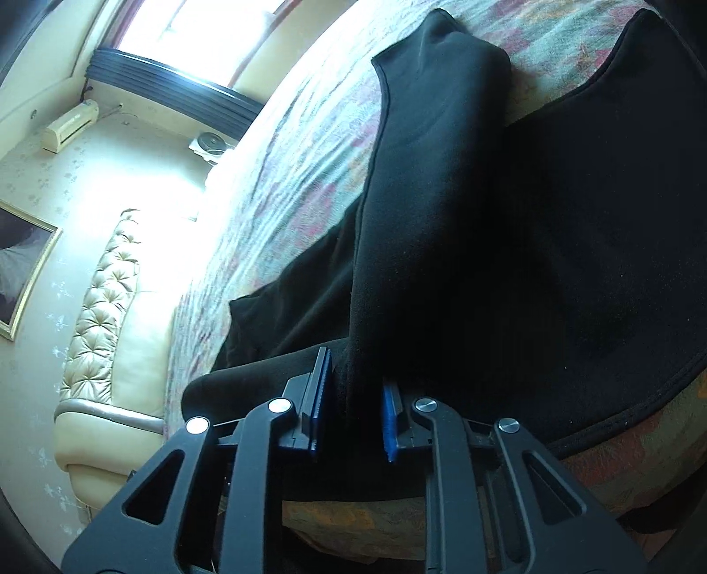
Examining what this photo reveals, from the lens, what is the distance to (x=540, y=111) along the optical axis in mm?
114

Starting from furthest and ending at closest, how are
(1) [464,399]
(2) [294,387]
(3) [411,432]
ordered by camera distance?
(1) [464,399], (2) [294,387], (3) [411,432]

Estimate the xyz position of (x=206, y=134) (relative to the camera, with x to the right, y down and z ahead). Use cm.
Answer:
(-155.0, -159.0, 220.8)

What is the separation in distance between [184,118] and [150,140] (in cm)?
48.1

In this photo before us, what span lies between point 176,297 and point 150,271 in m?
0.243

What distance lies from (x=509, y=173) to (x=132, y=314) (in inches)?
57.32

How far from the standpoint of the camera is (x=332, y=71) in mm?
469

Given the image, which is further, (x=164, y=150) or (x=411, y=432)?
(x=164, y=150)

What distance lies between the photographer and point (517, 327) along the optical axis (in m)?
0.109

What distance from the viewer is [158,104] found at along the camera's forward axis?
1925mm

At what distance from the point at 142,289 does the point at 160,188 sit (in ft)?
3.077

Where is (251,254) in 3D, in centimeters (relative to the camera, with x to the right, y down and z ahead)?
(-17.0, -5.3, 42.6)

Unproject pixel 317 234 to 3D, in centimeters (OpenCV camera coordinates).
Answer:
(-3.7, -5.2, 26.7)

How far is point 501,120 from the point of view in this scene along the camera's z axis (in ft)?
0.416

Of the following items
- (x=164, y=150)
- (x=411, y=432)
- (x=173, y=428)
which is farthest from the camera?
(x=164, y=150)

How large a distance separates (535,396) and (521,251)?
69 mm

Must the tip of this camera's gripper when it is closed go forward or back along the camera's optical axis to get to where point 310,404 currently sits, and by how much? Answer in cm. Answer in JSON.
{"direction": "back", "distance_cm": 4.8}

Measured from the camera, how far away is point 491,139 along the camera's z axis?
0.121 metres

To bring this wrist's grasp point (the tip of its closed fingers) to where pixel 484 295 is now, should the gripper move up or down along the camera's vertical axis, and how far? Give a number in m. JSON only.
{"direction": "up", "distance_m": 0.032}

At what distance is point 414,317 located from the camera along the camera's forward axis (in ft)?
0.349

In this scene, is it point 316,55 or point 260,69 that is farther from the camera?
point 260,69

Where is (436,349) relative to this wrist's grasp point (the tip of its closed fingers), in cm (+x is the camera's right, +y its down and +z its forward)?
(4.0, -0.5, 0.1)

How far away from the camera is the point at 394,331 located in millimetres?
105

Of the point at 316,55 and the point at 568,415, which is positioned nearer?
the point at 568,415

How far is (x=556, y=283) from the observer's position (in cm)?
9.8

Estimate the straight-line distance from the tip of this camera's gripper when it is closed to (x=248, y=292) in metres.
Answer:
0.297

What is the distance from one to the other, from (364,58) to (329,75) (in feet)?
0.488
